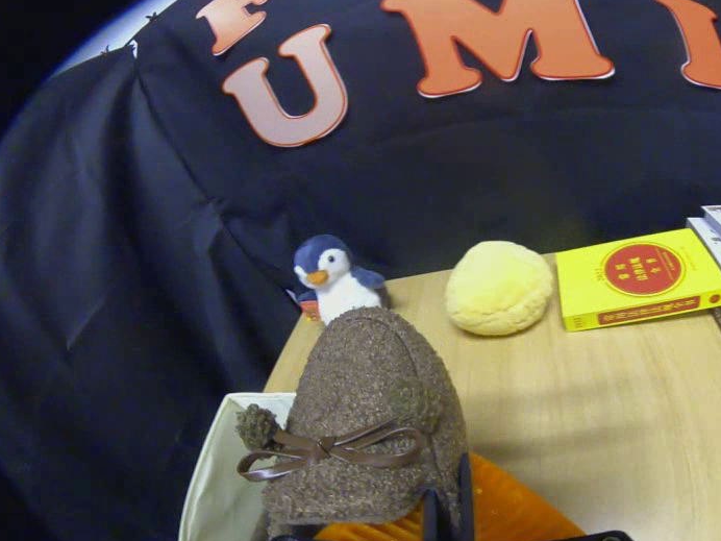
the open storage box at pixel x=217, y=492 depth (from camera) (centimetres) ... 30.5
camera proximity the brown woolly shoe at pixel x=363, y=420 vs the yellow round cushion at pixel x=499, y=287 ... brown woolly shoe
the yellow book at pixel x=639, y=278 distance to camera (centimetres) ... 38.4
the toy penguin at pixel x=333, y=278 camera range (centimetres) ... 58.2
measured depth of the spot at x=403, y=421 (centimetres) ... 11.8
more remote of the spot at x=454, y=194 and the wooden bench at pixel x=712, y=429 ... spot at x=454, y=194
